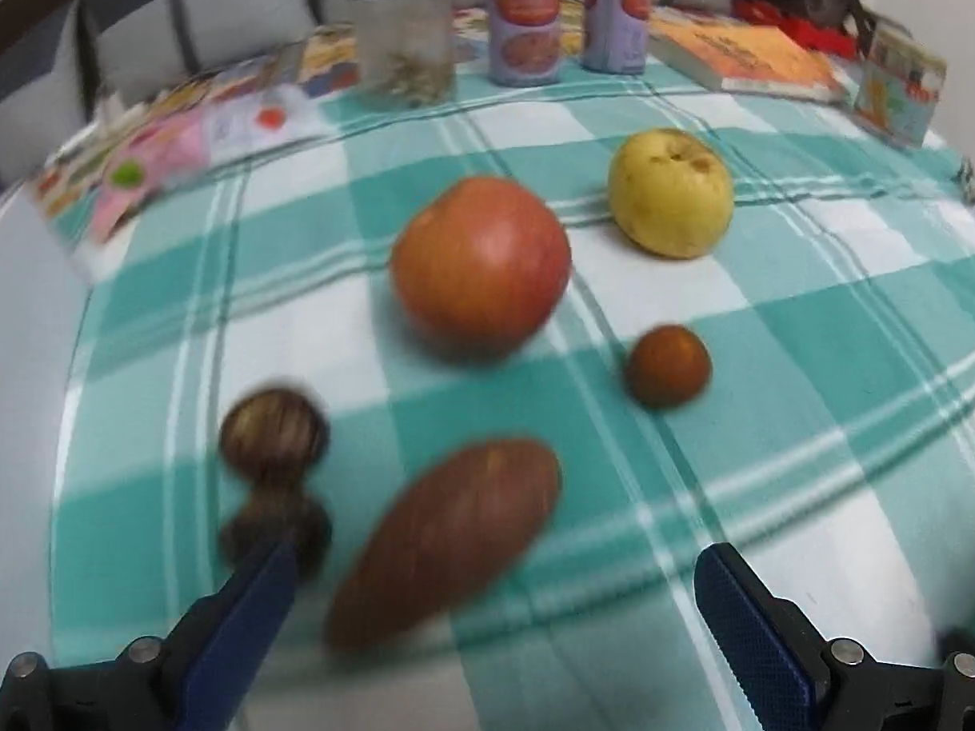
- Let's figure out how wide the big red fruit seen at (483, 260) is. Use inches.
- I'd estimate 2.4in.
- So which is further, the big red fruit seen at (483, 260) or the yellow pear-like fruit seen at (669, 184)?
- The yellow pear-like fruit sits farther back.
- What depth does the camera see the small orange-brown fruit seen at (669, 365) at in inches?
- 6.5in from the camera.
